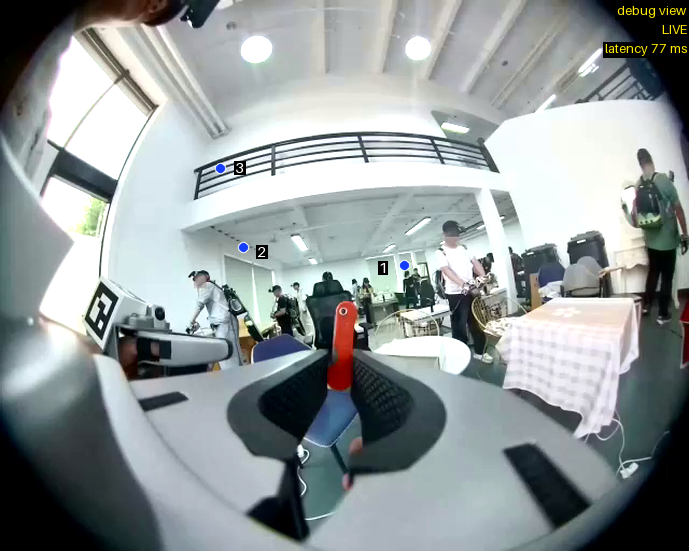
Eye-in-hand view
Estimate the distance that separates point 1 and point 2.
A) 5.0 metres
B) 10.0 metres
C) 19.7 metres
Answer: A) 5.0 metres
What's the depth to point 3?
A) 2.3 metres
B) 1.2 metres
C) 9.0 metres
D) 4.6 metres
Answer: A) 2.3 metres
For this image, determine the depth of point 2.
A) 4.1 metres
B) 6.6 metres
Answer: A) 4.1 metres
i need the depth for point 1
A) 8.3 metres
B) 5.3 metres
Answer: B) 5.3 metres
